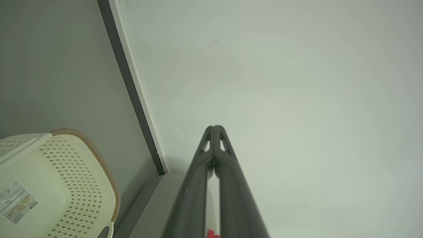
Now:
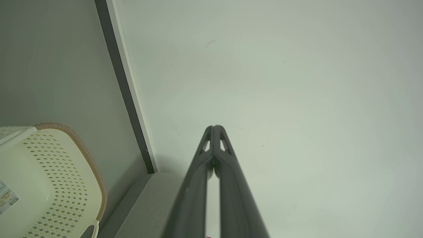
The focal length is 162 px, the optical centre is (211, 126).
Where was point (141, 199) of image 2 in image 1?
[153, 200]
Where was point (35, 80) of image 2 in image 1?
[48, 89]
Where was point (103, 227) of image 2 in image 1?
[118, 228]
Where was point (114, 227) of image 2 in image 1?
[128, 228]
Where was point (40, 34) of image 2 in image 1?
[50, 45]
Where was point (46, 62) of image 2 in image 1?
[58, 72]
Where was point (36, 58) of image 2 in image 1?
[47, 68]
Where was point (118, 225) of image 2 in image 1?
[132, 227]
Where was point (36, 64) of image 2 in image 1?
[48, 74]
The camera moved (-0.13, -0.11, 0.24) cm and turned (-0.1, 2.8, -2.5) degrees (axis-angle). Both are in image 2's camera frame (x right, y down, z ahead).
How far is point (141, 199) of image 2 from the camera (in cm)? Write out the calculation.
Match in image 1: (153, 200)
Lens distortion: small
With the camera's turn undone = (153, 200) rotated by (0.1, -2.8, 2.5) degrees = (141, 198)
Disparity in y = 198 - 199 = -1 px, too small to triangulate
Depth by eye ≈ 61.8 cm
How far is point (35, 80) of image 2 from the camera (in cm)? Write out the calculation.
Match in image 1: (48, 89)
Lens distortion: too large to triangulate
Depth by eye ≈ 35.6 cm
